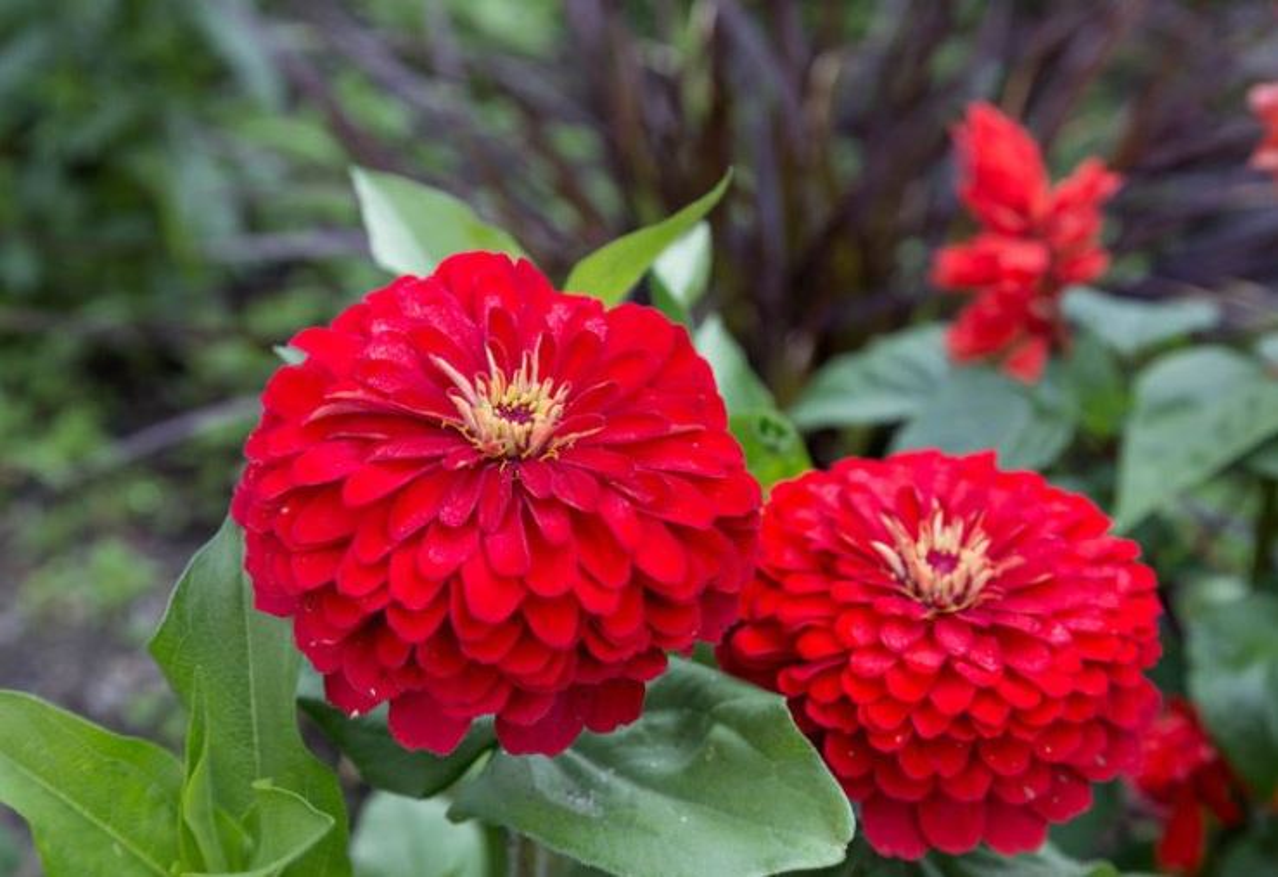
Prompt: Give your best guess for how wide the yellow flower center @ (509, 409) is. Roughly is fine.
Response: 3 cm

Prompt: Which is nearer to us in this shot, the yellow flower center @ (509, 409) or the background leaf @ (993, 419)?
Options: the yellow flower center | the background leaf
Response: the yellow flower center

Prompt: Which is closest to the camera between the small green leaf at base @ (421, 224) and the green leaf @ (391, 755)?
Options: the small green leaf at base | the green leaf
Response: the green leaf

Prompt: How far is it from the background leaf @ (993, 419) over to the green leaf @ (391, 755)?
Options: 27 cm | 62 cm | 18 cm | 41 cm
Response: 27 cm

